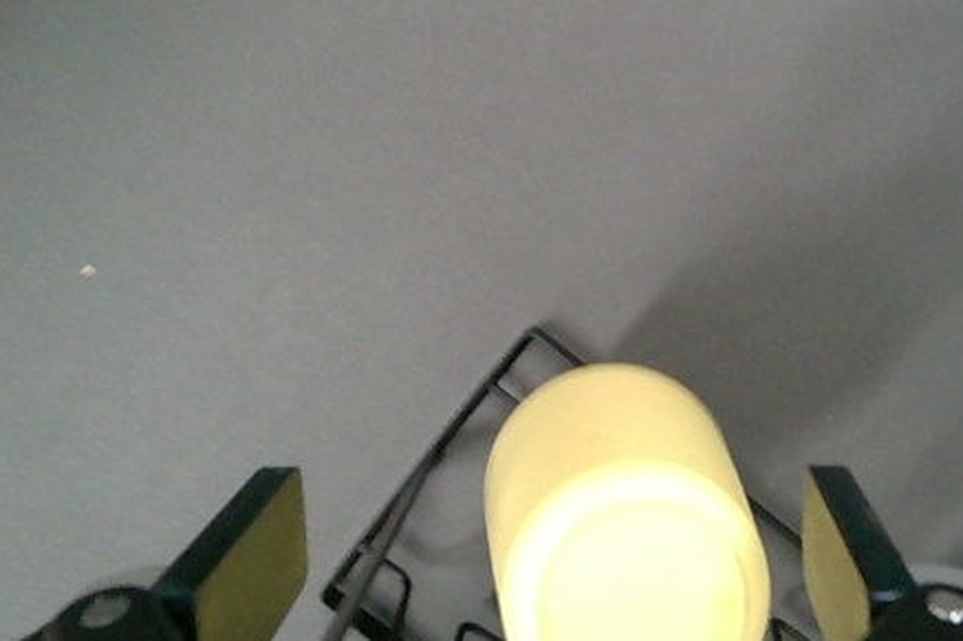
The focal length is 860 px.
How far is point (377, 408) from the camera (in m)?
0.331
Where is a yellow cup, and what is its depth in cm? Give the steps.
Location: (620, 525)
Edge pixels: (495, 568), (753, 524)
Size in the image = √((753 - 495)² + (568 - 524)²) = 262 px
Actual size ≈ 5.7 cm
Depth = focal length · actual size / size in the image = 860 · 5.7 / 262 = 18.7 cm
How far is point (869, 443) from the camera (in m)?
0.332
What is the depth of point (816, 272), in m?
0.331
